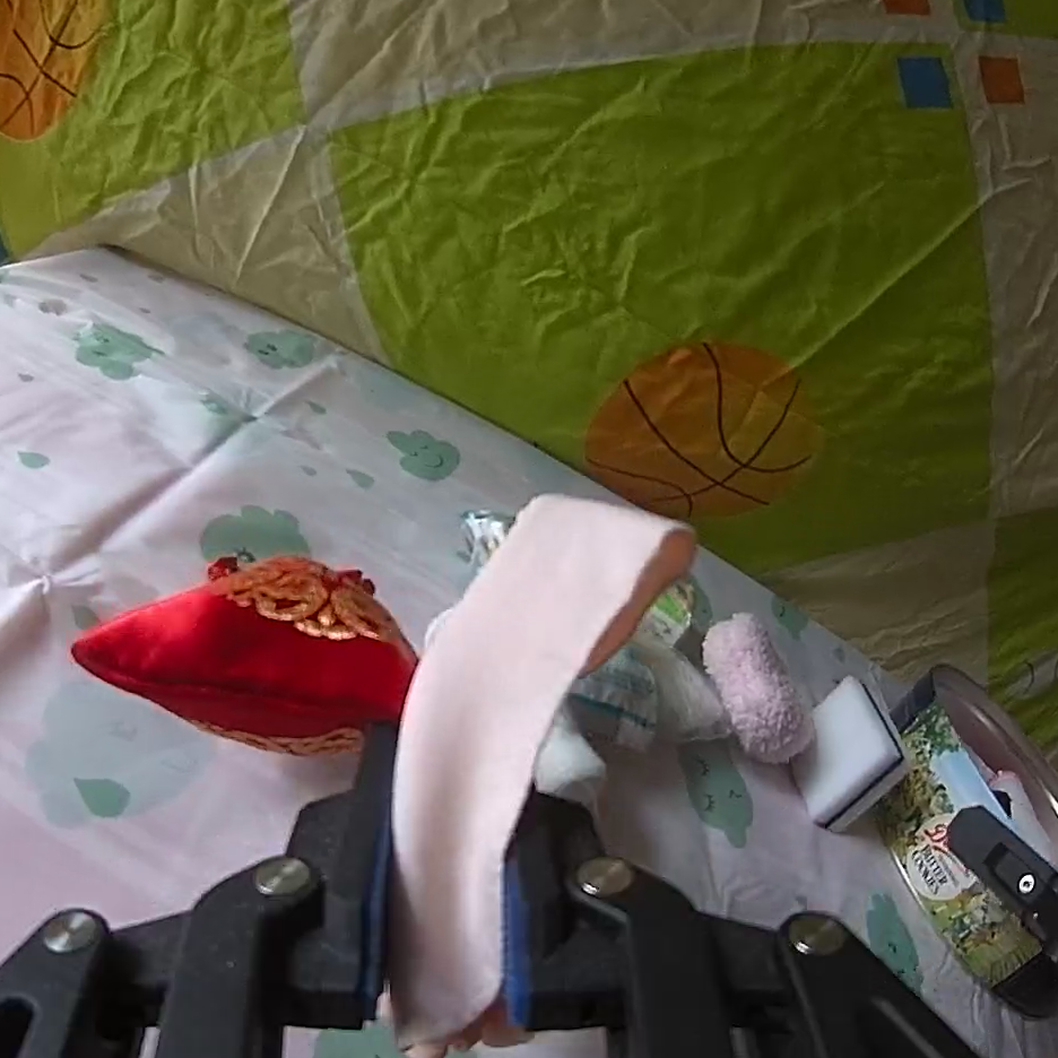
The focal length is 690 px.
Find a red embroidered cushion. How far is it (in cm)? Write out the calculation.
Location: (296, 673)
Edges: (224, 735), (266, 559)
Size in the image = √((266 - 224)² + (735 - 559)²) = 181 px
Actual size ≈ 3.9 cm
Depth = focal length × actual size / size in the image = 690 × 3.9 / 181 = 14.9 cm
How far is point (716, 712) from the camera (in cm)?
28.1
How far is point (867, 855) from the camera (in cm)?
28.7
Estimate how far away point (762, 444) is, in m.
0.42
